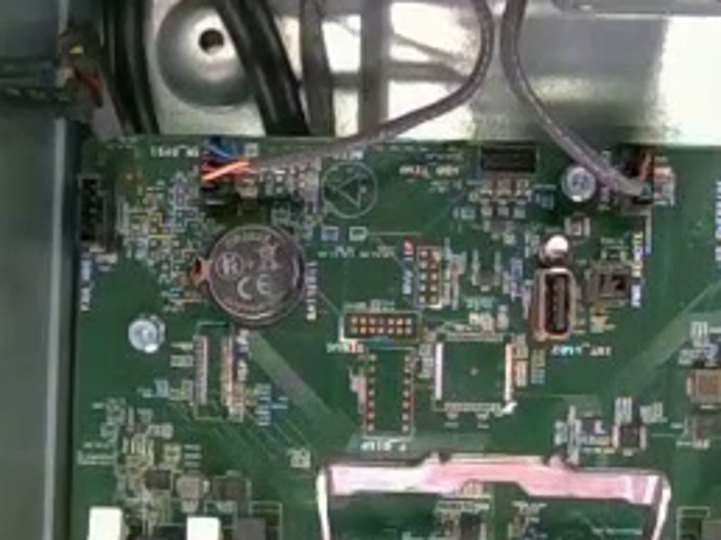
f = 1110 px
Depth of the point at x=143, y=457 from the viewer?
around 245 mm
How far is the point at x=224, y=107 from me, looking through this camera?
around 265 mm
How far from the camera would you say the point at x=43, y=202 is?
around 236 mm
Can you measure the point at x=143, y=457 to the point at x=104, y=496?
around 12 mm
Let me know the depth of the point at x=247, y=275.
around 240 mm
